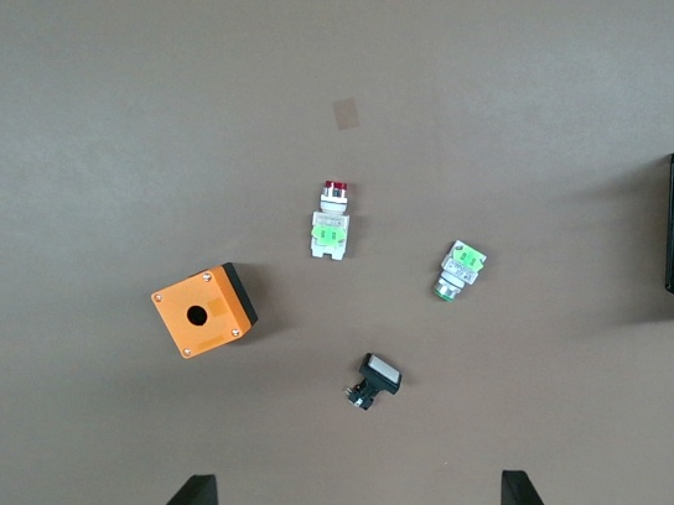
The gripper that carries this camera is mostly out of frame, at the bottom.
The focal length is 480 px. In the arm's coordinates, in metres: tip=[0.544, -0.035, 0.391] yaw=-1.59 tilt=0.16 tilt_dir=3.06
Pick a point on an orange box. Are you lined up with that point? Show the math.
Orange box: at (206, 310)
Going straight down, the gripper lands at: (386, 272)
Error right in the image: about -0.186 m
Error up in the image: about -0.024 m
Image right, in the arm's axes = (cos(yaw), sin(yaw)) = (cos(-1.59), sin(-1.59)) = (-0.019, -1.000)
Image up, in the arm's axes = (-sin(yaw), cos(yaw)) = (1.000, -0.019)
Move = error right * image right + error up * image up = -0.186 * (-0.019, -1.000) + (-0.024) * (1.000, -0.019) = (-0.020, 0.186) m
Goal = tip + move = (0.544, -0.035) + (-0.020, 0.186) = (0.524, 0.151) m
Distance to move = sqrt((-0.020)^2 + 0.186^2) = 0.187 m
Lined up (within 0.02 m)? 0.187 >= 0.02, so no
